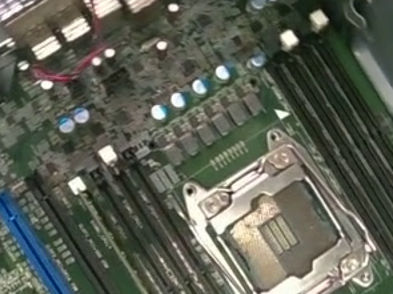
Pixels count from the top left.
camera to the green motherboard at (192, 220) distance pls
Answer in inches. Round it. 11in
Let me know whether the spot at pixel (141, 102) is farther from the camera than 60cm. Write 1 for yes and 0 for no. 0
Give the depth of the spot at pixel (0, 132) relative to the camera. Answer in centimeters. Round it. 29cm
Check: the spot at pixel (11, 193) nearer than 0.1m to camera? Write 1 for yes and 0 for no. 0
